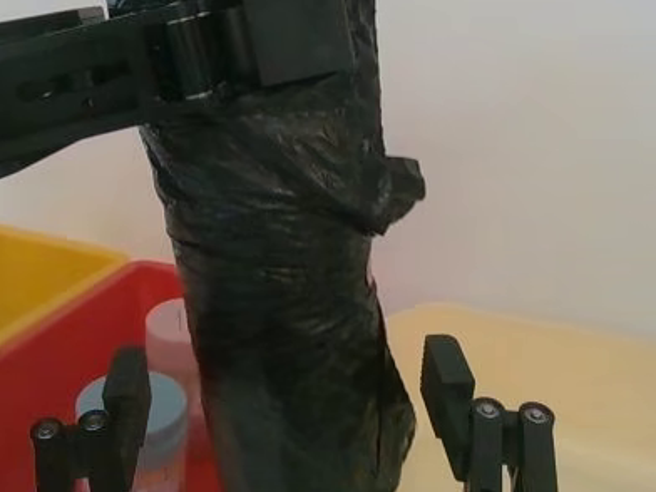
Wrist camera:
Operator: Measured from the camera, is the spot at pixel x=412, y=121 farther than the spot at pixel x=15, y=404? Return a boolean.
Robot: True
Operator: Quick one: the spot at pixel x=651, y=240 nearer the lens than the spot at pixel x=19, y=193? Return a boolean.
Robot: True
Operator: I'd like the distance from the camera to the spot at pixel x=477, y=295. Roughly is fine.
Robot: ~457 mm.
